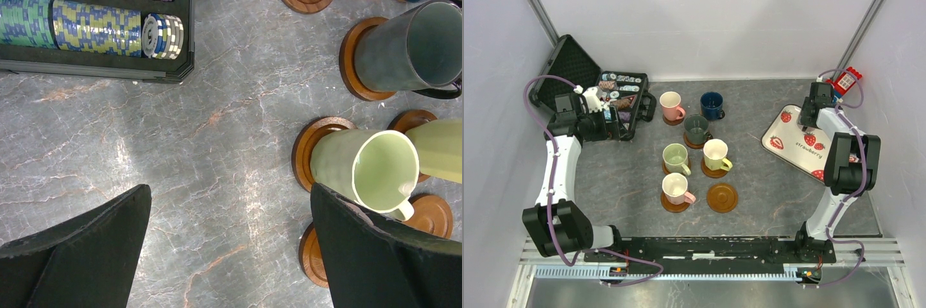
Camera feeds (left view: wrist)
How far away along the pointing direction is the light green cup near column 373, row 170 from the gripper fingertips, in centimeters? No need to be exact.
12
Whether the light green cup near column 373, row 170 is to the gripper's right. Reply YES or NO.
YES.
